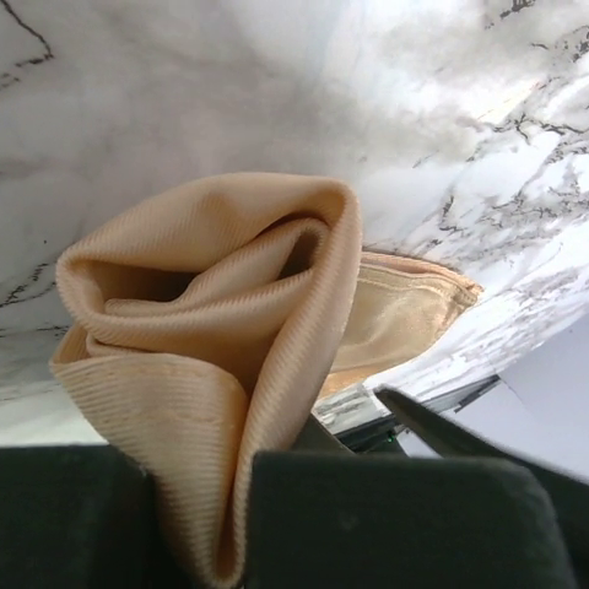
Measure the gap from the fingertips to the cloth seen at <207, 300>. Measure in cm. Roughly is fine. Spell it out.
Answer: seven centimetres
